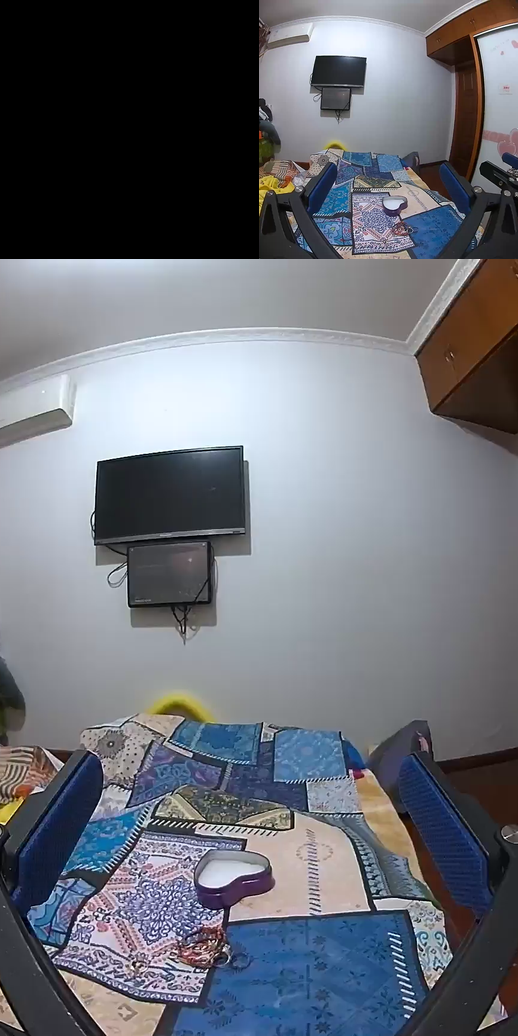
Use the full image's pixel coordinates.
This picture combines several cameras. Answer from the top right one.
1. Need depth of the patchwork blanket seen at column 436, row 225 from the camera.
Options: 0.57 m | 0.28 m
0.28 m
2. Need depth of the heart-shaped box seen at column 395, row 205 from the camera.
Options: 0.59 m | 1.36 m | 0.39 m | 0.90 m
0.39 m
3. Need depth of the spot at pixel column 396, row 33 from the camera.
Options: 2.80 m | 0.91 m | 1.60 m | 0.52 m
1.60 m
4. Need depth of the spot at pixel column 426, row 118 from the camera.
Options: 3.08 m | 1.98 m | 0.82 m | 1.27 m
1.98 m
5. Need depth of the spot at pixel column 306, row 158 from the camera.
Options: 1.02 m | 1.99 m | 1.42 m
1.42 m
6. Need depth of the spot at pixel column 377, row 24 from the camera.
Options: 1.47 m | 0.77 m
1.47 m
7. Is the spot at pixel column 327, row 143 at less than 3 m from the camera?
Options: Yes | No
Yes
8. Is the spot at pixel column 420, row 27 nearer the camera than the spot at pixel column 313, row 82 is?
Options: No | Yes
No
